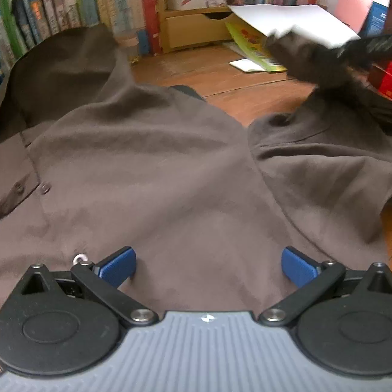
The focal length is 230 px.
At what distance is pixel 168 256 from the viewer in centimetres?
15.2

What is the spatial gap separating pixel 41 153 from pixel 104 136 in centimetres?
8.6

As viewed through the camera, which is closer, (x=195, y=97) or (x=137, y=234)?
(x=137, y=234)

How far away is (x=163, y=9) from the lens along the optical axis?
320 millimetres

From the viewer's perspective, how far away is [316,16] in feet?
1.189

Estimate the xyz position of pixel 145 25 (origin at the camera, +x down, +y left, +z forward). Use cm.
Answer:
(-33.6, 10.6, 34.8)

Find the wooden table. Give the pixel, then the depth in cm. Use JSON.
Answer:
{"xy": [239, 91], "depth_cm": 28.3}

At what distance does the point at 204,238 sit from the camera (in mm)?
158

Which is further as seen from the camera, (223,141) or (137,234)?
(223,141)

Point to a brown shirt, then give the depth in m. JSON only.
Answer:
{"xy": [154, 169], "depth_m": 0.198}

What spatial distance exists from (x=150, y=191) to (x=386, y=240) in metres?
0.216

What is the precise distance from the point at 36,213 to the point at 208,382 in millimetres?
207

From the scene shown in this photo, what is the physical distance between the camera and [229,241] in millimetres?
155

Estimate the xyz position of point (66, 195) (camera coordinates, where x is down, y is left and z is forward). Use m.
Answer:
(-0.001, 0.120, 0.186)

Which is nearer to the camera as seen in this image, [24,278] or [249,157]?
[24,278]

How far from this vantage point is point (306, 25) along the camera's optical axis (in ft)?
1.123

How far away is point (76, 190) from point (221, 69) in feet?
0.942

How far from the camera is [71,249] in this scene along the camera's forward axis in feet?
0.515

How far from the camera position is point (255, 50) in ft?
1.193
